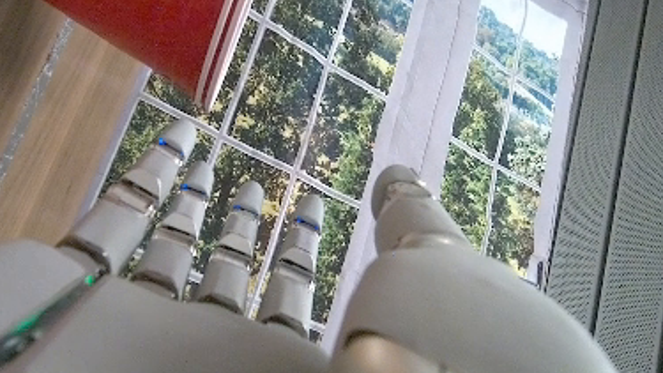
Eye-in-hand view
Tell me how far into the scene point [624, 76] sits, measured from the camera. Its depth is about 1.937m.
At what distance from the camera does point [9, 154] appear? Around 0.253m.
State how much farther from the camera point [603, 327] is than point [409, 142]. Point [603, 327] is 0.734m farther back.
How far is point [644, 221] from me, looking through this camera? About 1.582m from the camera.
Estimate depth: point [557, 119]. It's 0.979m away.
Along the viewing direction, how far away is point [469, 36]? Roughly 0.904m from the viewpoint.
